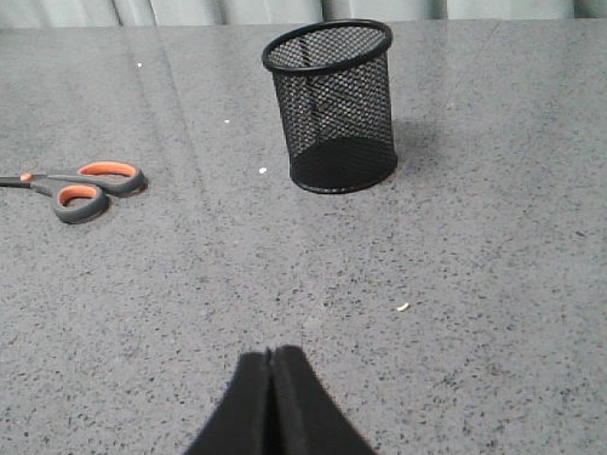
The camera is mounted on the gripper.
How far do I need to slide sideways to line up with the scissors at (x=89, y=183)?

Left: 5.9 in.

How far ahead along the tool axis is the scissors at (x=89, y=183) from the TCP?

15.0 in.

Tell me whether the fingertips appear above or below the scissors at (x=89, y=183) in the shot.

Below.

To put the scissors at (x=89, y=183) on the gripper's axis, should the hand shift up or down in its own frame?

Down.

